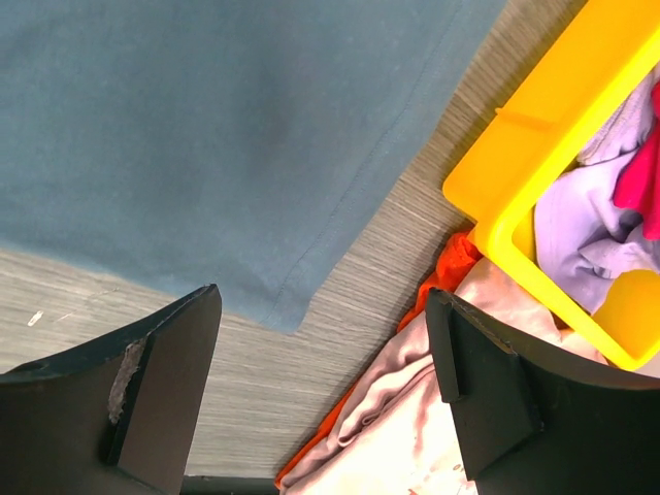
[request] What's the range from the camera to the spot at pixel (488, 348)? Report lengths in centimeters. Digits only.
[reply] 9.4
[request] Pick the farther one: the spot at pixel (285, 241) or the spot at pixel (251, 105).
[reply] spot at pixel (285, 241)
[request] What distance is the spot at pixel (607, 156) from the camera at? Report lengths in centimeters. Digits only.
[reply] 25.2
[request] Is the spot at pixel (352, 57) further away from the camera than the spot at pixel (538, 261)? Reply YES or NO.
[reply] NO.
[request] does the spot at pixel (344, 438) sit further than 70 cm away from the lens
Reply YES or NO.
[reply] NO.
